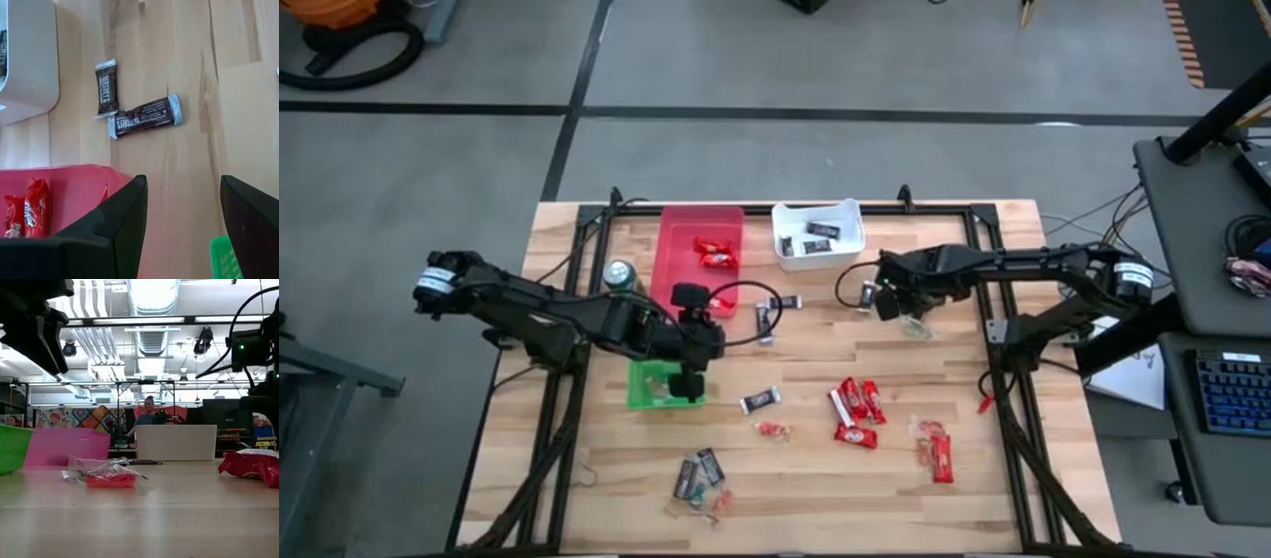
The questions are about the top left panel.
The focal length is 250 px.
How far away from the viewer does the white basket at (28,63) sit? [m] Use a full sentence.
The estimated depth of the white basket at (28,63) from the camera is 0.303 m.
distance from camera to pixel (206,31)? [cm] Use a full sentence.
Relative to the camera, pixel (206,31) sits at a depth of 26.6 cm.
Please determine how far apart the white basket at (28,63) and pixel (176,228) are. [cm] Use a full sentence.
In the real scene, the white basket at (28,63) and pixel (176,228) are separated by 24.9 cm, point to point.
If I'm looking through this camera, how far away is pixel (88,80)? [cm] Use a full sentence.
From where the picture was taken, pixel (88,80) is about 33.1 cm away.
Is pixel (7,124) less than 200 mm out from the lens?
No.
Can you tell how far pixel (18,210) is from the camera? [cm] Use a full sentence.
The depth of pixel (18,210) is 32.3 cm.
